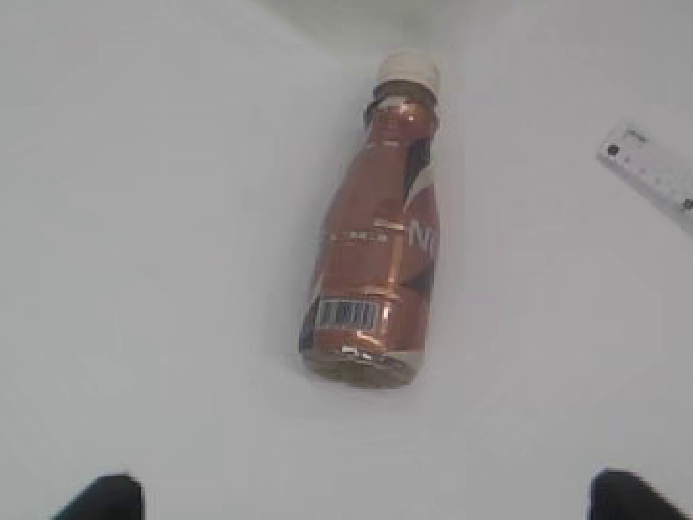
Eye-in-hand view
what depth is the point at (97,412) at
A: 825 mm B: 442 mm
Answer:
B
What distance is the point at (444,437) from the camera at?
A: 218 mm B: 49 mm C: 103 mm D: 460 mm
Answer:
D
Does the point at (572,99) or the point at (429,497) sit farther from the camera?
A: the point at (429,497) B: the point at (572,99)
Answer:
B
